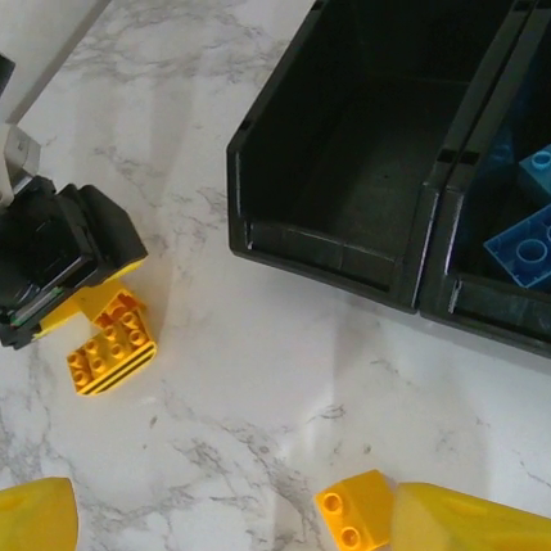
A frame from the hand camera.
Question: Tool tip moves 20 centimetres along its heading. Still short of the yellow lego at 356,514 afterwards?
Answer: nope

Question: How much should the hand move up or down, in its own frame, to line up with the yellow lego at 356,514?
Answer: down 10.5 centimetres

